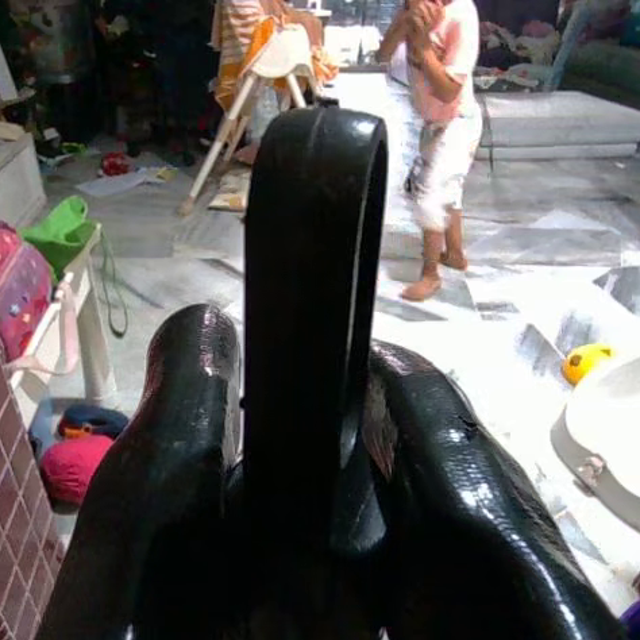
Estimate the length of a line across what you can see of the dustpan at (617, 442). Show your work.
Actual size ≈ 30.2 cm
Opposite edges: (617, 359), (617, 515)
Apparent size = 515 − 359 = 156 px
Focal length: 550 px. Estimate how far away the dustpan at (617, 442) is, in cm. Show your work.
Depth = focal length × actual size / apparent size = 550 × 30.2 / 156 = 106.5 cm
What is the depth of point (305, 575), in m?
0.064
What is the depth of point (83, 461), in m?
0.997
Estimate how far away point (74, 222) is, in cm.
98.7
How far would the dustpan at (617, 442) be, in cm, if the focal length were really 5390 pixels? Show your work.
Depth = focal length × actual size / apparent size = 5390 × 30.2 / 156 = 1043.4 cm
